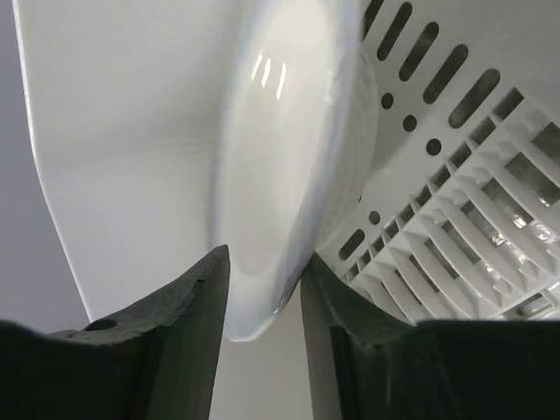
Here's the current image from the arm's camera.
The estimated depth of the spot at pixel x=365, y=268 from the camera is 9.2 inches.
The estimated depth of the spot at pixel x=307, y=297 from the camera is 4.7 inches.
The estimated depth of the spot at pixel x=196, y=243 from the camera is 10.9 inches.
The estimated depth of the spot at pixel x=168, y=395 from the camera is 2.9 inches.
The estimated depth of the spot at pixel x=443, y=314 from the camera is 7.9 inches.
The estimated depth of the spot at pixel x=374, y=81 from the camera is 8.1 inches.
